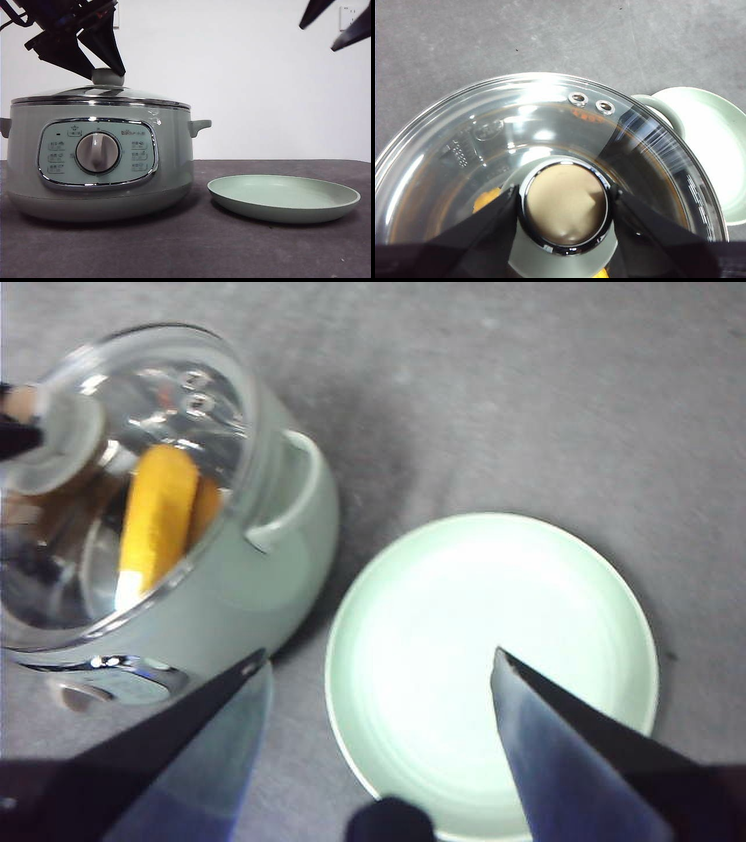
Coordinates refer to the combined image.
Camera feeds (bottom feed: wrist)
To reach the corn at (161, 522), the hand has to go left.
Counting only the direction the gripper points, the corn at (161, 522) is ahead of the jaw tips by 0.250 m.
